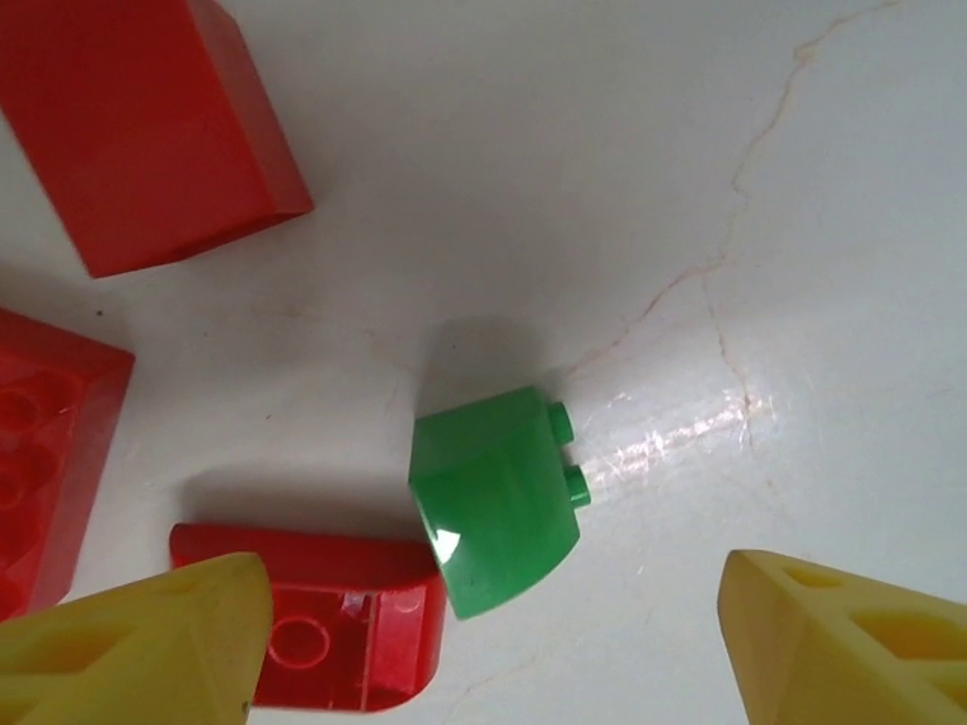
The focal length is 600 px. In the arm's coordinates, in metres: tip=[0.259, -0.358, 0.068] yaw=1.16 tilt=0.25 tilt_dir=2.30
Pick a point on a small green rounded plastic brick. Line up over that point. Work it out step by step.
Small green rounded plastic brick: at (496, 521)
Where the gripper would land: (483, 523)
Gap right in the image: about 0.003 m
Gap up in the image: about -0.001 m
Image right, in the arm's axes = (cos(yaw), sin(yaw)) = (cos(1.16), sin(1.16)) = (0.399, 0.917)
Image up, in the arm's axes = (-sin(yaw), cos(yaw)) = (-0.917, 0.399)
Move = gap right * image right + gap up * image up = 0.003 * (0.399, 0.917) + (-0.001) * (-0.917, 0.399) = (0.002, 0.002) m
Target = tip + move = (0.259, -0.358) + (0.002, 0.002) = (0.261, -0.356) m
Length of the move = sqrt(0.002^2 + 0.002^2) = 0.003 m
Already lined up (within 0.02 m)? 0.003 < 0.02, so yes
